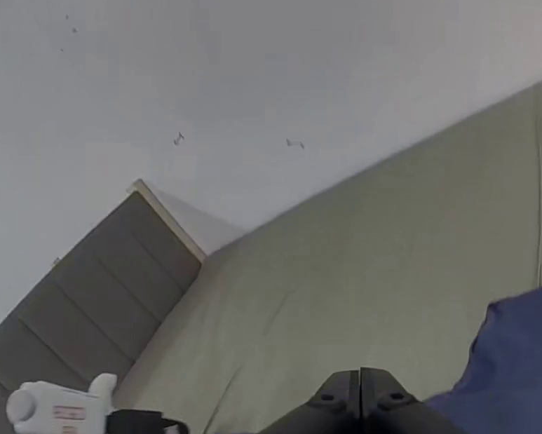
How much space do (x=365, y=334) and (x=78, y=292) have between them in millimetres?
891

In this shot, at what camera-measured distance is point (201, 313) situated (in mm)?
1021

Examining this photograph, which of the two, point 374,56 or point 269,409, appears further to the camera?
point 374,56

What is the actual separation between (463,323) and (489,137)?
1.615ft

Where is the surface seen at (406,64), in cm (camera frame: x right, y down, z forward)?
(32.6, -38.4, 90.2)

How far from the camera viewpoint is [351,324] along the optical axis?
557mm

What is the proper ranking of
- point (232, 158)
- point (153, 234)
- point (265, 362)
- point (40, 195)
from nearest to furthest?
1. point (265, 362)
2. point (232, 158)
3. point (153, 234)
4. point (40, 195)

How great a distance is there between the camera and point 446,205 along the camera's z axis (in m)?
0.636

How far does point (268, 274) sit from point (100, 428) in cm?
55.6

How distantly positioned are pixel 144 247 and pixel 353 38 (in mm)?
916

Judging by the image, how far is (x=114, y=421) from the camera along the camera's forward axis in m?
0.456

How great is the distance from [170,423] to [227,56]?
924mm

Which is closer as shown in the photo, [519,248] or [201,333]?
[519,248]

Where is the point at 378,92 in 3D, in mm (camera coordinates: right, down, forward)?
(271, -323, 968)

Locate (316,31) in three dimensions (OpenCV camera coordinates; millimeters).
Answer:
(101, -471, 941)

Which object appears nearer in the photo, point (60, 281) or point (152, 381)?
point (152, 381)

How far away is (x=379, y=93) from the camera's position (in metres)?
0.967

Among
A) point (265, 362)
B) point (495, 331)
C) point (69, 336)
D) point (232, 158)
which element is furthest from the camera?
point (232, 158)

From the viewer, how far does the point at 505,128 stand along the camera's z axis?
70.8 centimetres

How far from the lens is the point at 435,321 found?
442 millimetres

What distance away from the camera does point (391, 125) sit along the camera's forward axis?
100.0cm

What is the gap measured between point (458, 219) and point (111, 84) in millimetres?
1174

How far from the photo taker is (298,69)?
101.3 cm
